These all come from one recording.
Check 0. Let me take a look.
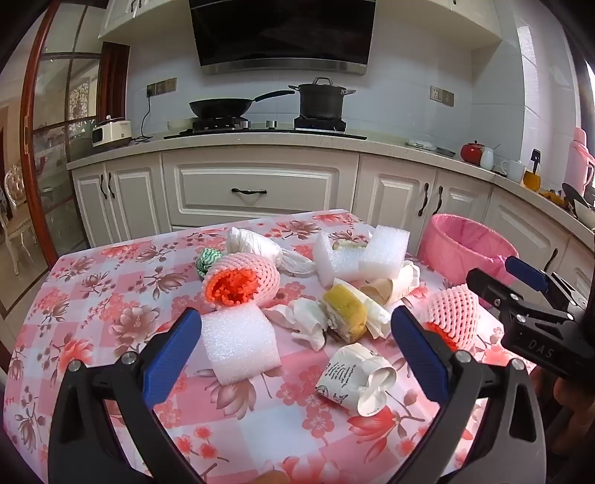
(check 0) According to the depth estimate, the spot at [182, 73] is 39.8 inches from the camera.
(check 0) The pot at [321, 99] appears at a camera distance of 31.7 inches.
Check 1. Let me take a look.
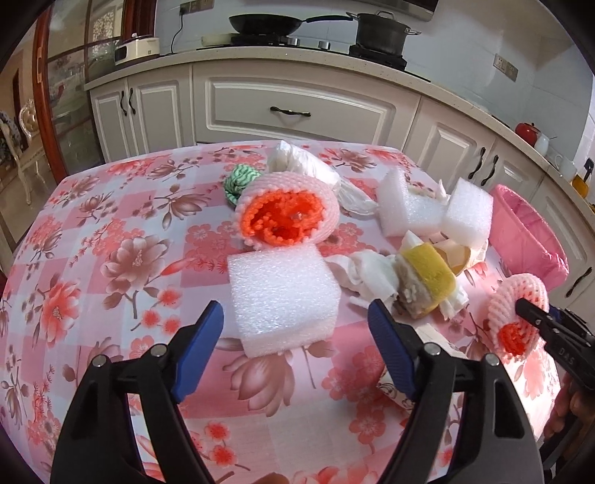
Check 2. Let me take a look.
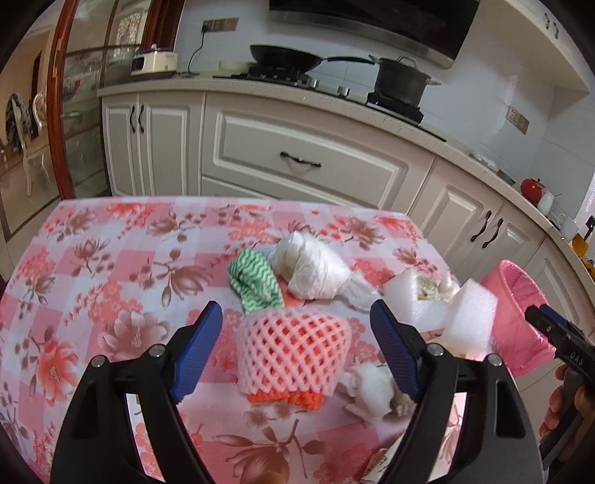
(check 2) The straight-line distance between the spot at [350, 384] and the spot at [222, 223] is 11.2 inches.
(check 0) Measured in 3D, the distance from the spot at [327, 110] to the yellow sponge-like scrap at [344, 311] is 34.5 inches.
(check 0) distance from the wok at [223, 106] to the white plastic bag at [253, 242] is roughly 32.4 inches
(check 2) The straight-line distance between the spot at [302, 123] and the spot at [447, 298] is 22.5 inches.
